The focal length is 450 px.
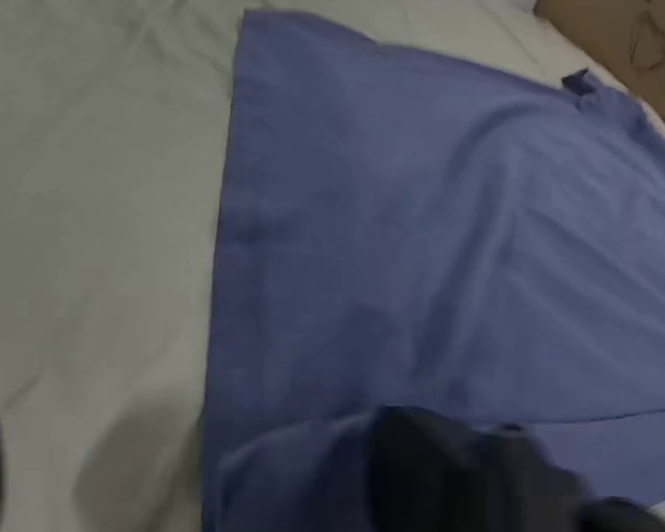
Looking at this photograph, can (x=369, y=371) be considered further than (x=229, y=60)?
No

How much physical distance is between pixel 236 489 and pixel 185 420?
30mm

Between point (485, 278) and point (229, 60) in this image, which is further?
point (229, 60)

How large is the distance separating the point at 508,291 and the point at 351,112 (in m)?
0.168

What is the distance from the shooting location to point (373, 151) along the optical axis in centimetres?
29.2

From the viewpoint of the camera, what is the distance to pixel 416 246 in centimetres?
24.0

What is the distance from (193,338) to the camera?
167 mm

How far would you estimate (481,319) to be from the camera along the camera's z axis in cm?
22.0

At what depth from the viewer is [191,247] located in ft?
0.643

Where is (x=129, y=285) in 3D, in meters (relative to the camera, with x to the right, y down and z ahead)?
(-0.082, 0.009, 0.172)

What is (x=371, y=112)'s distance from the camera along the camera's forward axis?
32.9cm

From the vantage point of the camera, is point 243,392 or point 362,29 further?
point 362,29

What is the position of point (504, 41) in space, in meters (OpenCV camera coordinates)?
(0.305, -0.347, 0.668)

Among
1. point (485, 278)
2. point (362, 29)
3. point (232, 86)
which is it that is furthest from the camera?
point (362, 29)

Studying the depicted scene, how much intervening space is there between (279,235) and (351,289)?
0.142ft

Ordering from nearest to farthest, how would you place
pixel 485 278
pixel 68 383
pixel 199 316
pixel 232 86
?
1. pixel 68 383
2. pixel 199 316
3. pixel 485 278
4. pixel 232 86

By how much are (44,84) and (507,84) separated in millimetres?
466

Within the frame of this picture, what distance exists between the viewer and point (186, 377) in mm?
156

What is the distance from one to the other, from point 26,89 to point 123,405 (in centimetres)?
23.4

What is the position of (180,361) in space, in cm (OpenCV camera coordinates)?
(-5.4, 3.6, 15.9)

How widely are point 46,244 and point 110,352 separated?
63 millimetres

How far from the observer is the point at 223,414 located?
0.150 metres

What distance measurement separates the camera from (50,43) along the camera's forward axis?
286 millimetres
